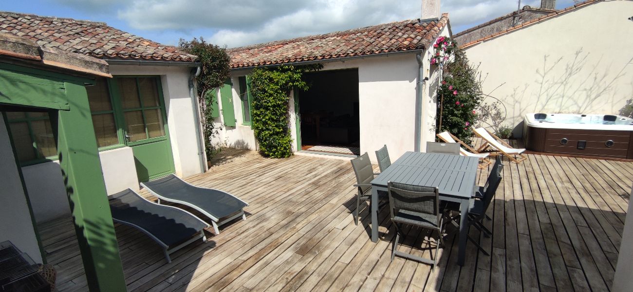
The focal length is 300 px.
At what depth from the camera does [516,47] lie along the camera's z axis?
9.48 metres

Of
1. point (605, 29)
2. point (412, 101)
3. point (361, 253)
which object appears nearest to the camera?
point (361, 253)

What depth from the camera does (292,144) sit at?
855 centimetres

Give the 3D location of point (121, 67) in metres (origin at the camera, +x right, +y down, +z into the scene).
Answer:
(-3.63, -1.46, 5.53)

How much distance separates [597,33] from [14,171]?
12790mm

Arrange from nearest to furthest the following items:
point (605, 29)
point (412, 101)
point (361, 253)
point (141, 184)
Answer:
point (361, 253) → point (141, 184) → point (412, 101) → point (605, 29)

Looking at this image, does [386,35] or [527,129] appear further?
[527,129]

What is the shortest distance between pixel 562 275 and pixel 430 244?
1236 millimetres

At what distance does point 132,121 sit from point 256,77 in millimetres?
3192

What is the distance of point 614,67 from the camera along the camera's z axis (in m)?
8.50

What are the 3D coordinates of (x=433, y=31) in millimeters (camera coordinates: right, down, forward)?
(2623, -2568, 6660)

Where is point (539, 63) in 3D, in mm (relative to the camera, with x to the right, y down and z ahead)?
(6956, -2572, 9266)

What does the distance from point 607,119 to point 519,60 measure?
291 centimetres

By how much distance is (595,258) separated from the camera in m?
3.20

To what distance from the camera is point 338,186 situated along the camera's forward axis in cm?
577

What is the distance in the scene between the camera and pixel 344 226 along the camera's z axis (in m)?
4.12

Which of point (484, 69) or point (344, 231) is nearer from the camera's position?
point (344, 231)

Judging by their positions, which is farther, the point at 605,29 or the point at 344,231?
the point at 605,29

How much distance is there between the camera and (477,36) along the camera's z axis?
14672 millimetres

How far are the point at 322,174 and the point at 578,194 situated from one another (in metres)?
4.53

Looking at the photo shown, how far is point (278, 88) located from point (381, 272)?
578cm

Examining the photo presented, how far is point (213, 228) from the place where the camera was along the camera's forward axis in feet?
14.1

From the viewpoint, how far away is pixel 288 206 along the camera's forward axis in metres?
4.86
